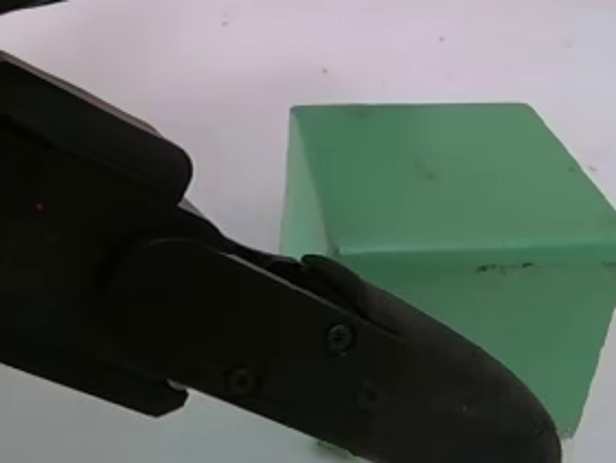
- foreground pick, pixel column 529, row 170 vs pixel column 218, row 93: pixel column 529, row 170
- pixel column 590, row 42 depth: 313mm
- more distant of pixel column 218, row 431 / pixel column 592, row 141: pixel column 592, row 141
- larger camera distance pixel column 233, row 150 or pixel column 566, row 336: pixel column 233, row 150
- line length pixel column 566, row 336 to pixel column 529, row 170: 30mm
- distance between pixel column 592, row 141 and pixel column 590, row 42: 61mm
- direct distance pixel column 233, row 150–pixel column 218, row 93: 31mm
